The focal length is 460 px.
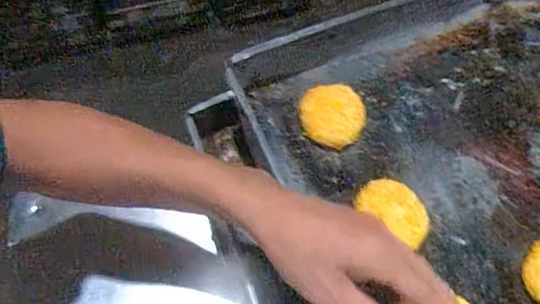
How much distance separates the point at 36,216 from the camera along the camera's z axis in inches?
22.80

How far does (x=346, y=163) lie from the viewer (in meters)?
0.469

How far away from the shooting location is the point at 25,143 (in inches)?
12.86

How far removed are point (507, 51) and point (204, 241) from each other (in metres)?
0.416

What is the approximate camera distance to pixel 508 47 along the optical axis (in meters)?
0.528

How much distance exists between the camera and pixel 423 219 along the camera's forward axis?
430mm

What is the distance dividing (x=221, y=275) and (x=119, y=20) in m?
0.324

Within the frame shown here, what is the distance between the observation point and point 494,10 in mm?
547

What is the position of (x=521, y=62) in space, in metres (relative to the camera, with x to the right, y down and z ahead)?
(0.277, -0.099, 0.518)

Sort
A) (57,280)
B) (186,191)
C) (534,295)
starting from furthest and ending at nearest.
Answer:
1. (57,280)
2. (534,295)
3. (186,191)

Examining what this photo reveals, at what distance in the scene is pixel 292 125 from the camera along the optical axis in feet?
1.586

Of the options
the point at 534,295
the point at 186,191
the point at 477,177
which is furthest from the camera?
the point at 477,177

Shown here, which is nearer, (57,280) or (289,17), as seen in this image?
(289,17)

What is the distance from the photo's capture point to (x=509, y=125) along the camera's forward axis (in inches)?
19.19

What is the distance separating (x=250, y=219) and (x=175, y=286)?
0.962ft

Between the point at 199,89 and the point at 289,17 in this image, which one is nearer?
the point at 289,17

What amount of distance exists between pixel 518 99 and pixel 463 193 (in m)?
0.126

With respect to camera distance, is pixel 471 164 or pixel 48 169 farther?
pixel 471 164

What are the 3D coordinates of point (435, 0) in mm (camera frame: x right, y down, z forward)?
(181, -166, 509)

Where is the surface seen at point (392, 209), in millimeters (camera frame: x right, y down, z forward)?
(110, 52, 426)

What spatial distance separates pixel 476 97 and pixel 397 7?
12.8 centimetres

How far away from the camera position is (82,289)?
1.776 ft
